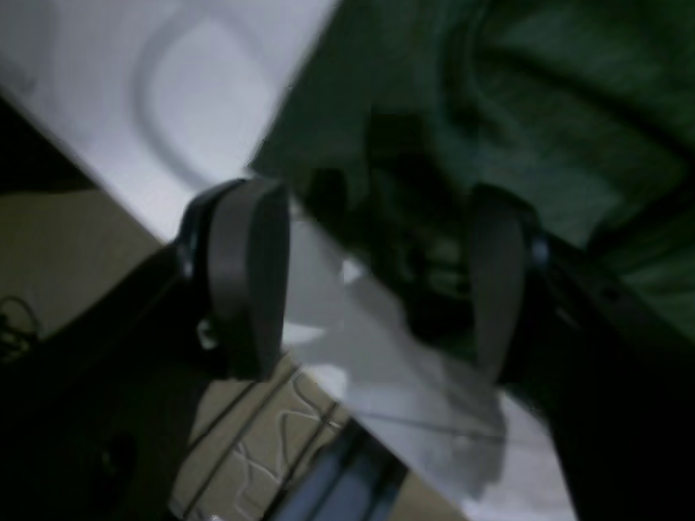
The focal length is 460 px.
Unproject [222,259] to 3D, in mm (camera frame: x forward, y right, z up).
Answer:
(87, -23, 0)

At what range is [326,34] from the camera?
19.6cm

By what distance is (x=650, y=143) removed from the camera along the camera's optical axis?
15.4 centimetres

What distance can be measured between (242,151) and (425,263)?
0.108 m

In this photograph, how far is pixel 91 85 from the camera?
10.34 inches

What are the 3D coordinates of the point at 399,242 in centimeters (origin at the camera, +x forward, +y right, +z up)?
(20.7, 2.4, 0.8)

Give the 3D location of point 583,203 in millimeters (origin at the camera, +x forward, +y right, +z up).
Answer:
(159, 84, 20)

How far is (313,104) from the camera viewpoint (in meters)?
0.205

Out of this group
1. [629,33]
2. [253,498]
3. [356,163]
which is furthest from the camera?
[253,498]

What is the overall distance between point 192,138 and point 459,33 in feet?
0.476

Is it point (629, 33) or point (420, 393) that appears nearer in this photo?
point (629, 33)

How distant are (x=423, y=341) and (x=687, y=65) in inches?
5.82

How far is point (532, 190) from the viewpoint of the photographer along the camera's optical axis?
169mm

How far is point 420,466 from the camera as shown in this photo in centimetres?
24.4

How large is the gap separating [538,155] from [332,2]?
107 millimetres

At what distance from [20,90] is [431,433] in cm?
31.3

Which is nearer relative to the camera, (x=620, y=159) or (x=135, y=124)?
(x=620, y=159)

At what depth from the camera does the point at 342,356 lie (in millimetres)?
244

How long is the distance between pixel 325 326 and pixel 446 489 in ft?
0.352

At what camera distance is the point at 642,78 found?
14.8 cm

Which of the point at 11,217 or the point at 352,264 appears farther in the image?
the point at 11,217

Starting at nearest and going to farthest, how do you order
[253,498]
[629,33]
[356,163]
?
[629,33]
[356,163]
[253,498]

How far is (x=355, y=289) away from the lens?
0.228 metres
